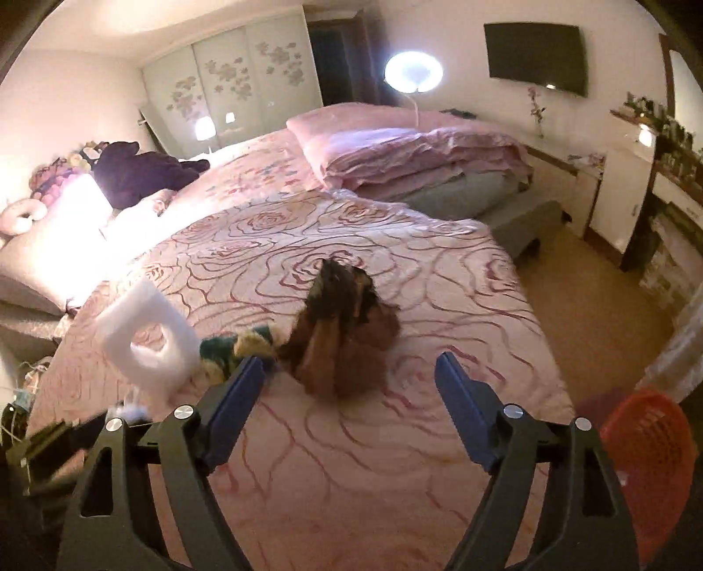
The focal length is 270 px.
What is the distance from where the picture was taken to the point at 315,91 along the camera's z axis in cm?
289.0

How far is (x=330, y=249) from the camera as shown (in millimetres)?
285

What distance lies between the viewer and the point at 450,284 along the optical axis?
8.81 inches

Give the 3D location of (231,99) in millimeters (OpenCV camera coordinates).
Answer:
(-1507, -2429, 2607)

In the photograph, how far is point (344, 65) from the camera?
2752mm

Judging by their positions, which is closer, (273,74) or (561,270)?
(561,270)

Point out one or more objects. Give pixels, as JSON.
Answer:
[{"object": "red basket", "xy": [650, 466]}]

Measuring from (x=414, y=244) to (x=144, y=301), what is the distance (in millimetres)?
247

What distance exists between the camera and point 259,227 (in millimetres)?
393

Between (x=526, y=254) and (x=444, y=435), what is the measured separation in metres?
1.25

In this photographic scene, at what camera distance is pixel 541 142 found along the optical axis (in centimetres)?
127.7

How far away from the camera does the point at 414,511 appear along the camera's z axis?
106 mm

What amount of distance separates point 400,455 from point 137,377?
184 millimetres

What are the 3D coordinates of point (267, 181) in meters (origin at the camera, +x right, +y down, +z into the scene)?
(-0.303, -0.401, 0.923)

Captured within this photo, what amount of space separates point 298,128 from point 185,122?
97.51 inches

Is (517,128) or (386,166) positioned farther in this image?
(517,128)

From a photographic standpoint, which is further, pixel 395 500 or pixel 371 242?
pixel 371 242

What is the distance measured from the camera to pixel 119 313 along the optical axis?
13.4 cm
